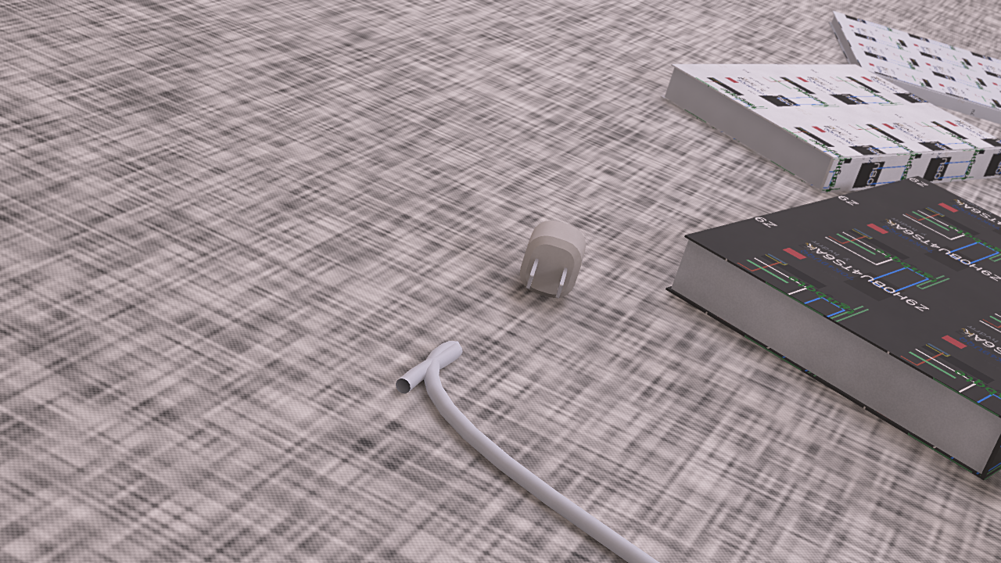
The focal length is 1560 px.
Check the photo: how much farther is the book @ (834, 124) than the plug @ (553, 259)?
Answer:
28.7 cm.
depth from camera for the spot at (983, 299)
Answer:
72.2 cm.
How far is the spot at (112, 440) from me, looking through this camera?
Answer:
48.1 cm.
which one closer to camera, the spot at (857, 548) or the spot at (756, 324)?
Answer:
The spot at (857, 548).
